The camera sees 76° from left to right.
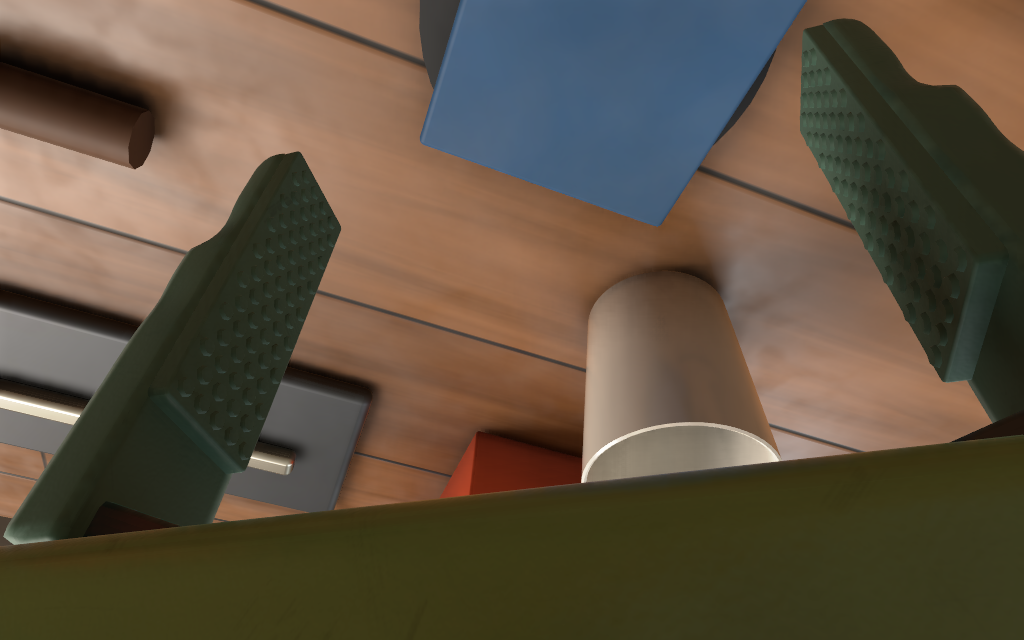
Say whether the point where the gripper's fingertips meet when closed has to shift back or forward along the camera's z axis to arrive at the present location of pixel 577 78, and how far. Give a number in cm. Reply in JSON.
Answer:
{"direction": "forward", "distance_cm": 5.7}

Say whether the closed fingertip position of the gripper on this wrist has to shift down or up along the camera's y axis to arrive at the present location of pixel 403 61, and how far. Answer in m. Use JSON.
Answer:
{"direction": "up", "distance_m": 0.050}

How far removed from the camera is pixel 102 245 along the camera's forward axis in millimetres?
288

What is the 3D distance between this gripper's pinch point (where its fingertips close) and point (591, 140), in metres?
0.08

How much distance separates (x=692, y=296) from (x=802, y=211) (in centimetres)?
5.3

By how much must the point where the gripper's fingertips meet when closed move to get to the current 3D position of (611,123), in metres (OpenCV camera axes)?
(0.025, -0.024, 0.067)

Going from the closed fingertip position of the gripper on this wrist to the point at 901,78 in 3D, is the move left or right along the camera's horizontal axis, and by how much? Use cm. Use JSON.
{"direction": "right", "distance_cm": 5.4}

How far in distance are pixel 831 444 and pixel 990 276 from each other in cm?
31.7

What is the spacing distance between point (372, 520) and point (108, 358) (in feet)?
1.08

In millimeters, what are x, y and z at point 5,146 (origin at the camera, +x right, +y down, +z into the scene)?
(-198, -68, 256)

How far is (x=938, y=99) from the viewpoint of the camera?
0.09 m

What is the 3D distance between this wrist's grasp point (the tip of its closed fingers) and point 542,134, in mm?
74

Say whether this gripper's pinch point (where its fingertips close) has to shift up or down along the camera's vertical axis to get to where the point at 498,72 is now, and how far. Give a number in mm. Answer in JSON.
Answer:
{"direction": "up", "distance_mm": 37}

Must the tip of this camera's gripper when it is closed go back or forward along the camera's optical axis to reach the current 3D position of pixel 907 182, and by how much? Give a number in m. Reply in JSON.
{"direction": "back", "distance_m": 0.054}

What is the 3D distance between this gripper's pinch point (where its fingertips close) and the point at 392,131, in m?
0.12

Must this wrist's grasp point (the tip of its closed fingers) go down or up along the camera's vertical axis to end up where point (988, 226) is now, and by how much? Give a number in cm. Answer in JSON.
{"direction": "down", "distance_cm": 2.8}

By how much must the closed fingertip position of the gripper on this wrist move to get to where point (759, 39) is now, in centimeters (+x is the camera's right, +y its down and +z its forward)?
(6.4, -4.2, 4.7)

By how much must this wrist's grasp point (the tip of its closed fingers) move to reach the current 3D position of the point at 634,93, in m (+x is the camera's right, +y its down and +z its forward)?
(0.031, -0.031, 0.059)

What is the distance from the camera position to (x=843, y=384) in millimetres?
324

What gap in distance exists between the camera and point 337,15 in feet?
0.70
